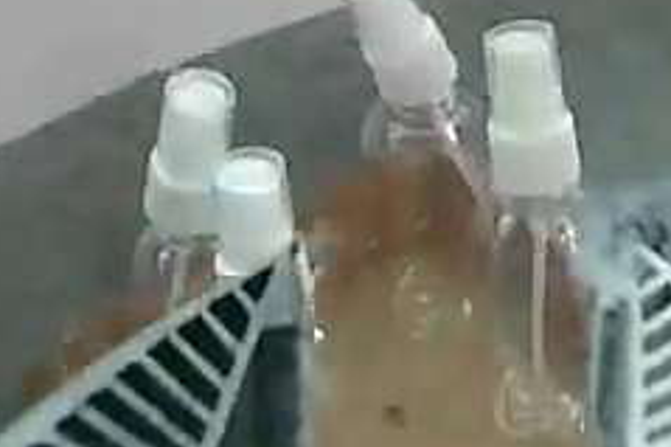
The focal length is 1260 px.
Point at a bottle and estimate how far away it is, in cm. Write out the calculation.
Pixel: (534, 144)
Edges: (491, 230), (575, 228)
Apparent size = sqrt((575 - 491)^2 + (230 - 228)^2) = 84 px
Actual size: about 2.3 cm
Depth = focal length * actual size / apparent size = 1260 * 2.3 / 84 = 34.5 cm
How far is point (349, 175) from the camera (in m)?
0.43
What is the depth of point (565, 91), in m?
0.51
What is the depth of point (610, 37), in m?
0.53
